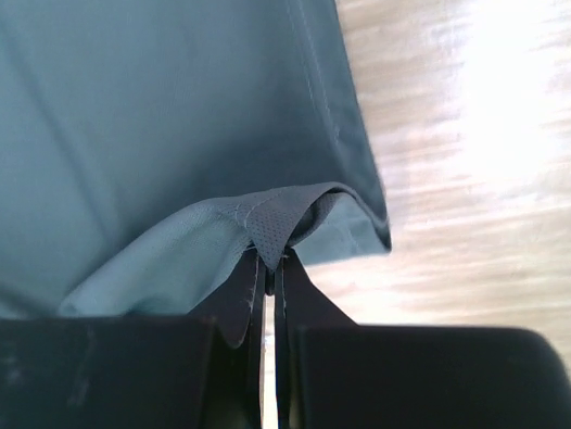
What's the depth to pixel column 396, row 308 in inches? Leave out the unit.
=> 10.2
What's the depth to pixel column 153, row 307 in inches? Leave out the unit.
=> 11.2
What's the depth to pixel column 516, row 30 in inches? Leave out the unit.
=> 7.1
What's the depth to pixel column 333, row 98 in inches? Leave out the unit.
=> 8.1
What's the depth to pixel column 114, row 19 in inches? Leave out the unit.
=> 8.1
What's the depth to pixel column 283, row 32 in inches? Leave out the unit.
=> 7.7
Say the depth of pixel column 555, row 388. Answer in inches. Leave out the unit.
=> 1.3
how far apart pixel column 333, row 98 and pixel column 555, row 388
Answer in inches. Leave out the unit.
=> 7.4
